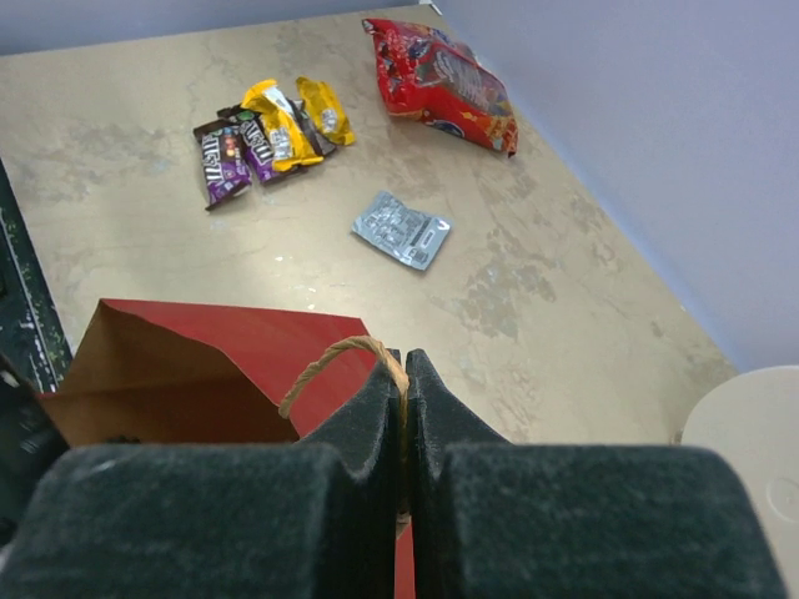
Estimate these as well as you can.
Query: With axes x right, y down, z forward, give the vector in cm that goes from the camera to the yellow wrapper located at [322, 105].
Result: (-11.4, -27.0, 65.6)
Query: Determine the vector, in cm, from the camera's origin to the crinkled silver-grey packet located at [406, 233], with components along x right, y down, z forward.
Result: (-0.2, -9.1, 61.9)
